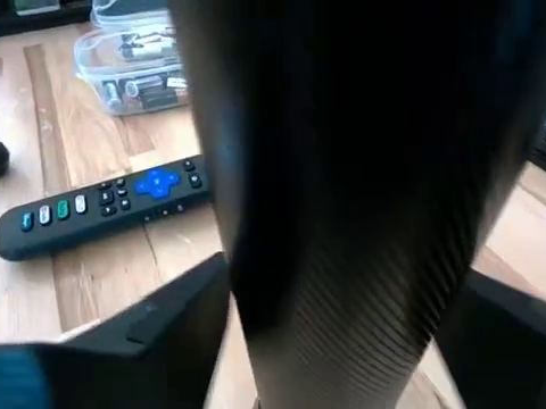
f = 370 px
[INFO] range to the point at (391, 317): 2.6 inches
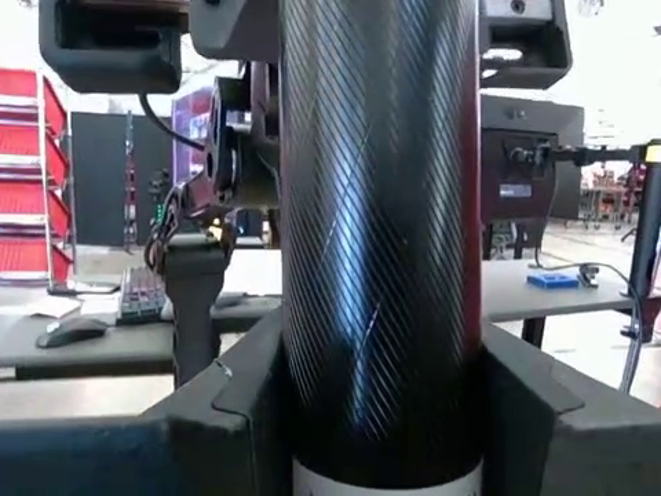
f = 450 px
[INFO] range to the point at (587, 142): 51.0 inches
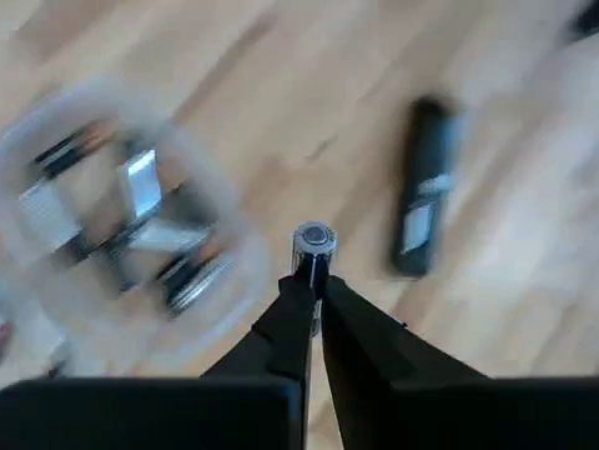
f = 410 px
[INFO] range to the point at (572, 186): 16.0 inches
